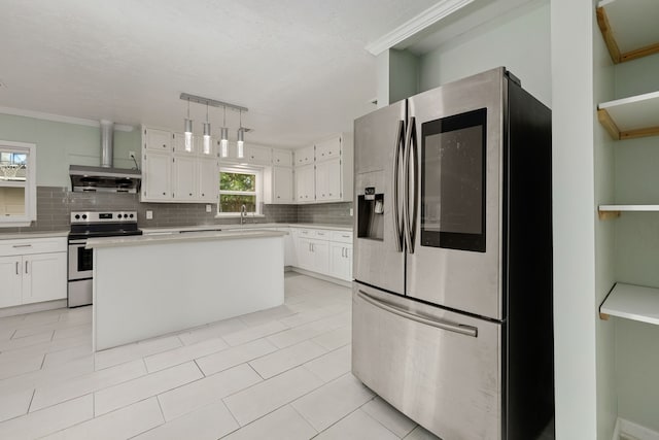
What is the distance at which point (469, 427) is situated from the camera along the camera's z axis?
1.39 metres

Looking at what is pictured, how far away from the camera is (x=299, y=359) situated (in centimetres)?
245

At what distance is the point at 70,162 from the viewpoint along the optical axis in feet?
13.9

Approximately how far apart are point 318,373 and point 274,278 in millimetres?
1651

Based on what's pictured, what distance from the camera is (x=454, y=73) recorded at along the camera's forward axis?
2340 millimetres

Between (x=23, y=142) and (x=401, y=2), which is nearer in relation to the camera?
(x=401, y=2)

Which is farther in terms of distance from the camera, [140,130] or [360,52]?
[140,130]

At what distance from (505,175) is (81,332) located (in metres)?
3.87

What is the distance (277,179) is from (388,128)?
15.1 ft

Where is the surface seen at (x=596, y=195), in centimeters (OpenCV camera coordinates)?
(108, -10, 122)

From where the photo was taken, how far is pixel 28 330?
3.04 metres

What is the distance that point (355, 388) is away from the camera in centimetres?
206

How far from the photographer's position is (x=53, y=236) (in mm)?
3672

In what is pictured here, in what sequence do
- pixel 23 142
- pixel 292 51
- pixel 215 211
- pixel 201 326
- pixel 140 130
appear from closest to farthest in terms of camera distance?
pixel 292 51
pixel 201 326
pixel 23 142
pixel 140 130
pixel 215 211

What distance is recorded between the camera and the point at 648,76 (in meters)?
1.50

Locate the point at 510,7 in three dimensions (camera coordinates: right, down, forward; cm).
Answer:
(117, -137, 195)

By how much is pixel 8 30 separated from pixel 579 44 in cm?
353

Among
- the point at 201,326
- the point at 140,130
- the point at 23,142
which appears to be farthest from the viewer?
the point at 140,130

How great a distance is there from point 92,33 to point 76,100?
1.80 meters

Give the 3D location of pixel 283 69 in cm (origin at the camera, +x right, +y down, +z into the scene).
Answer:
(-43, -142, 285)

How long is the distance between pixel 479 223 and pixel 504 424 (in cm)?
88

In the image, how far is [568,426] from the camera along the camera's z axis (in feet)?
4.08

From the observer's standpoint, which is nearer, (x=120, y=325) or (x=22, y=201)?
(x=120, y=325)
